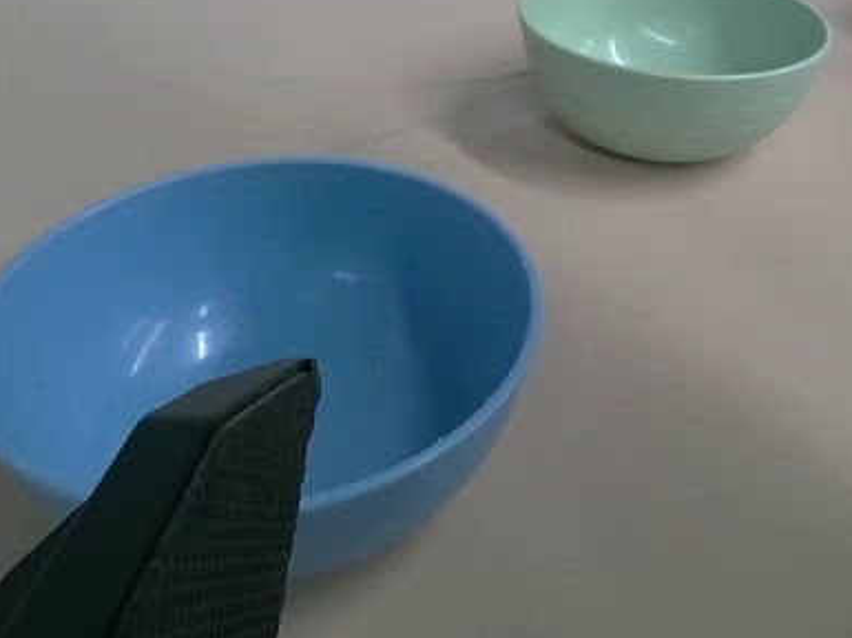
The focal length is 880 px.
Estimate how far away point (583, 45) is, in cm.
40.7
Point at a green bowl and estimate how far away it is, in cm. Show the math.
Location: (642, 85)
Opposite edges: (532, 63), (819, 63)
Size in the image = 819 - 532 = 287 px
Actual size: about 10.9 cm
Depth = focal length * actual size / size in the image = 880 * 10.9 / 287 = 33.4 cm
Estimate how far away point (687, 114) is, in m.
0.332
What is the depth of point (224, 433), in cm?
7.5
